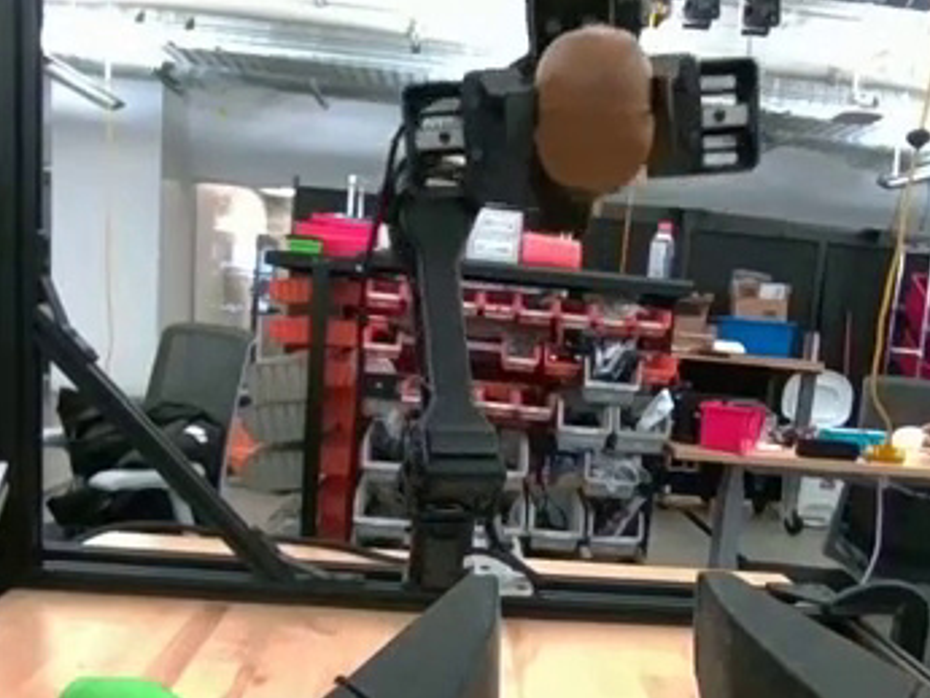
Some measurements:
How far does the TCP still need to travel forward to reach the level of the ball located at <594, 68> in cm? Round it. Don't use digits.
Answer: twenty-eight centimetres
